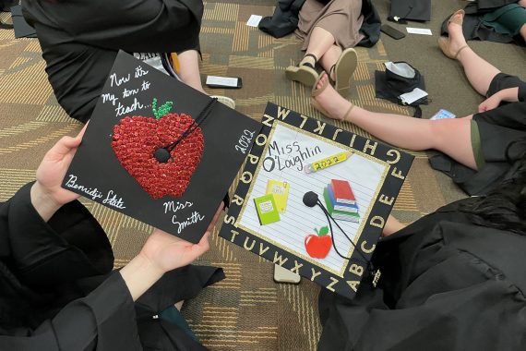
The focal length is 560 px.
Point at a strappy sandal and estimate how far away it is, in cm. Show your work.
Pixel: (448, 41)
Opposite edges: (448, 56), (459, 10)
Span in the image = sqrt((459 - 448)^2 + (56 - 10)^2) = 47 px
Actual span: about 20.9 cm
Distance = focal length * actual span / span in the image = 560 * 20.9 / 47 = 249.0 cm
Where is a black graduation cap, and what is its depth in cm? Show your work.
Pixel: (160, 151)
Opposite edges: (91, 119), (230, 182)
Span in the image = sqrt((230 - 91)^2 + (182 - 119)^2) = 153 px
Actual span: about 29.0 cm
Distance = focal length * actual span / span in the image = 560 * 29.0 / 153 = 106.1 cm
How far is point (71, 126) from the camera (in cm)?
196.7
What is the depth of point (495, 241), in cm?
100.9
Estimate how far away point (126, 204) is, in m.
1.079
